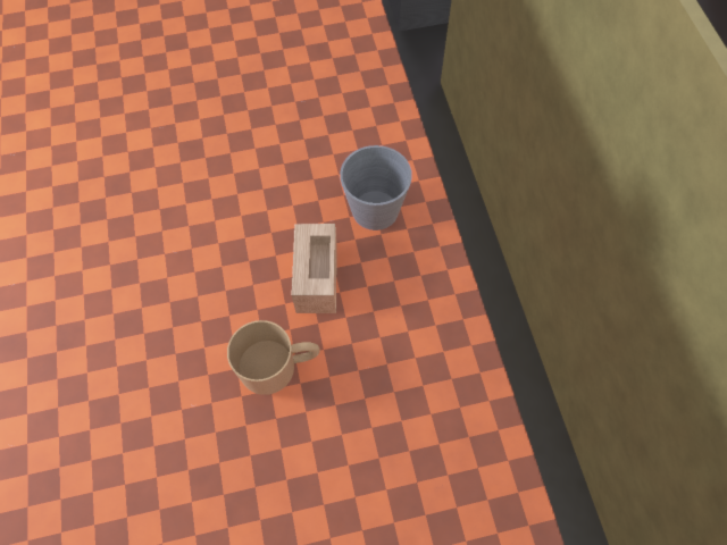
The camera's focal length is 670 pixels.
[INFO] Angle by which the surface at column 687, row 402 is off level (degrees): 90
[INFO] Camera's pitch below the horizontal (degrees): 64
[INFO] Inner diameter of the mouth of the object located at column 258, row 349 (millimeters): 68
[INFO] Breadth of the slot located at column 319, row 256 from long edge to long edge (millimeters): 25
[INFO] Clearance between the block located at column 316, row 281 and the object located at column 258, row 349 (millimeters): 42
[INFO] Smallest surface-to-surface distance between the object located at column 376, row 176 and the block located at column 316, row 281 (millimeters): 33
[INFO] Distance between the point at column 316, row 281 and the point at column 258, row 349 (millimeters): 109
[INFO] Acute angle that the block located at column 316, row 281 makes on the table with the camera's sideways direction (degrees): 90
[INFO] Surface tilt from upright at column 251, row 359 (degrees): 90
